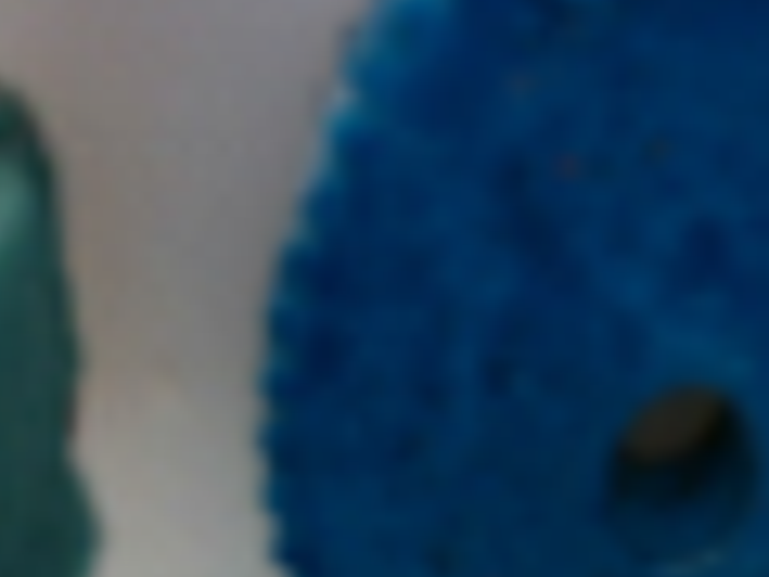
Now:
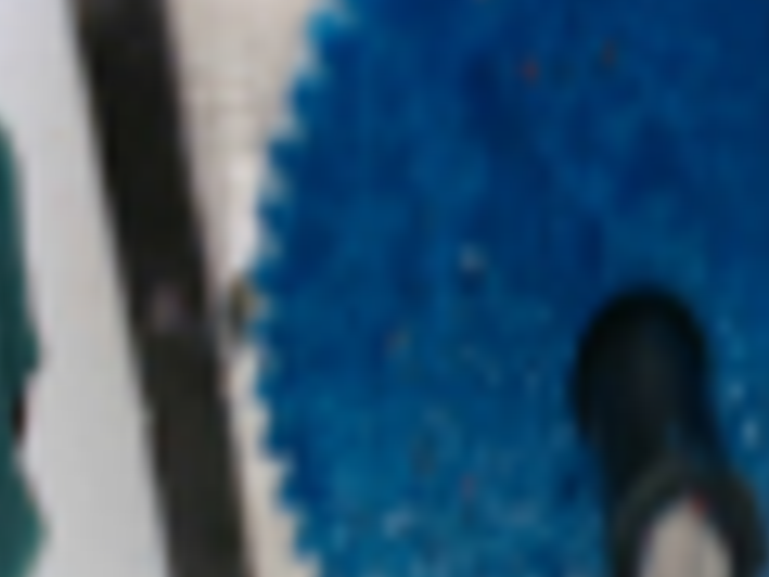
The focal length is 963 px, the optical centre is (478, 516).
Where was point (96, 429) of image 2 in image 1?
out of view
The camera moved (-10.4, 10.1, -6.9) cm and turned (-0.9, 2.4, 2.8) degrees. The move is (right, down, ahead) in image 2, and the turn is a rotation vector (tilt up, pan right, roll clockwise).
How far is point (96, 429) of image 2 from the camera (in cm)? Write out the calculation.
Match in image 1: out of view, so can't triangulate
Estimated depth ≈ 35.9 cm
